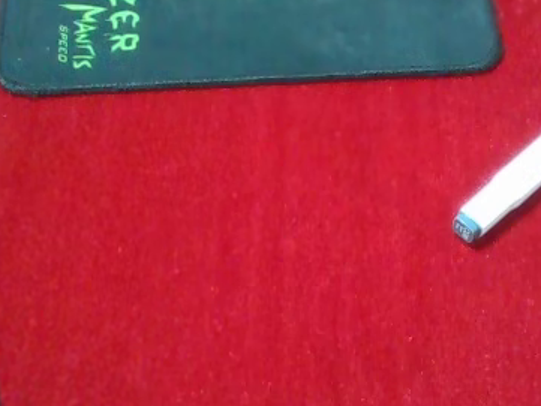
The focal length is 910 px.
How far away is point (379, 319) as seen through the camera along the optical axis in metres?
0.38

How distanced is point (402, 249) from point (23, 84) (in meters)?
0.20

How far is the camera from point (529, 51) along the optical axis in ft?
1.48

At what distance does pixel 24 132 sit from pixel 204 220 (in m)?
0.10

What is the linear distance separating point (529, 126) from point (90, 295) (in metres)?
0.22

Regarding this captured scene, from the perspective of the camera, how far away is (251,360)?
0.37 m

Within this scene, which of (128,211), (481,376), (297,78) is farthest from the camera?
(297,78)

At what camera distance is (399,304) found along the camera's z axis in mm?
381

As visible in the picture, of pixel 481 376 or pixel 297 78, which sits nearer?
pixel 481 376

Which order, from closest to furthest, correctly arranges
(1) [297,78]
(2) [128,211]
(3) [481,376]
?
(3) [481,376], (2) [128,211], (1) [297,78]

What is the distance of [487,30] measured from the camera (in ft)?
1.50

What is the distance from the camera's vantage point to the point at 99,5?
18.33 inches

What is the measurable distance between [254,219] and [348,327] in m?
0.07

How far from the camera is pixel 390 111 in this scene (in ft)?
1.42

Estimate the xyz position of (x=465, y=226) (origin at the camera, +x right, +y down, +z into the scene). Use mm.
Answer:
(84, 10, 387)

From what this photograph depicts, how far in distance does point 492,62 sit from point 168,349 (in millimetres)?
213

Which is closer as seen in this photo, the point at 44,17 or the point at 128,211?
the point at 128,211

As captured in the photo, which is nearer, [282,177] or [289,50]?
[282,177]

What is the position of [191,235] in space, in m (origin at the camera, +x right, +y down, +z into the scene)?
(-0.034, 0.014, 0.399)

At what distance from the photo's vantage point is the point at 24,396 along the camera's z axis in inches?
14.29

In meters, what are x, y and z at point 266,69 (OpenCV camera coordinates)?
(-0.002, -0.065, 0.445)

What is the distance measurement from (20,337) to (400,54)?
22.1cm

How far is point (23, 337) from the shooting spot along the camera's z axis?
1.232 feet
